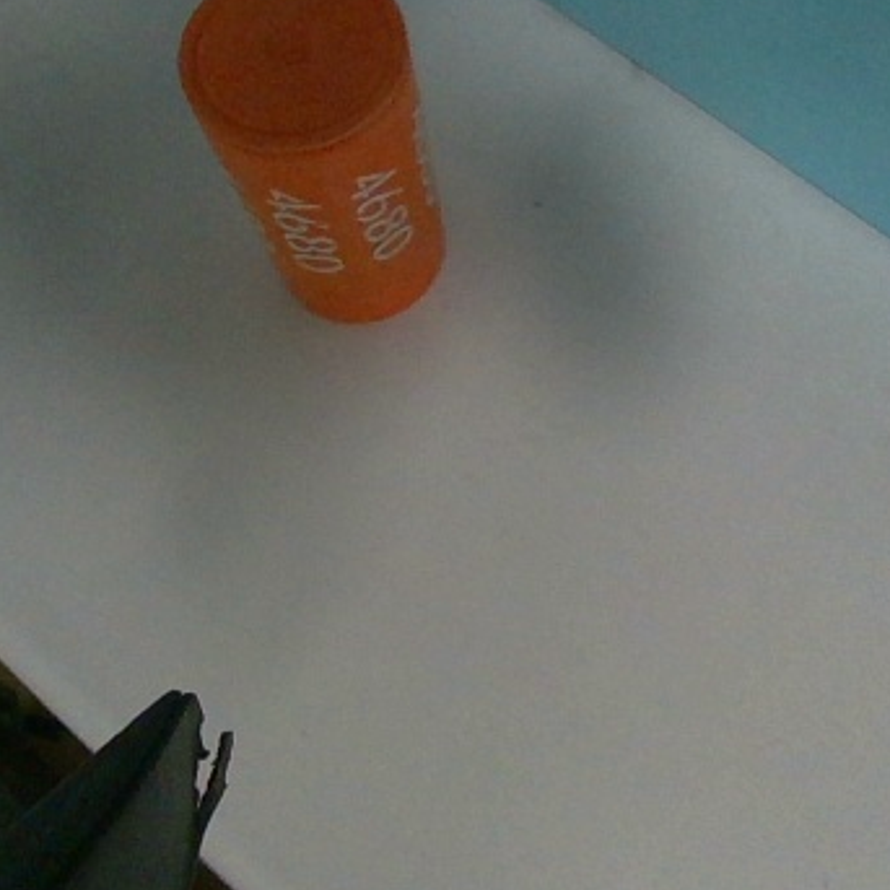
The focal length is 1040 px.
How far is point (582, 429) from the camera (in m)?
0.267
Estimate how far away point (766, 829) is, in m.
0.236
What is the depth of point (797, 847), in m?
0.234
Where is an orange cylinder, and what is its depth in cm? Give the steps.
Location: (299, 86)
Endpoints: (237, 184), (416, 94)
Size in the image = √((416 - 237)² + (184 - 94)²) = 200 px
Actual size ≈ 4.2 cm
Distance from the camera = focal length · actual size / size in the image = 1040 · 4.2 / 200 = 21.8 cm
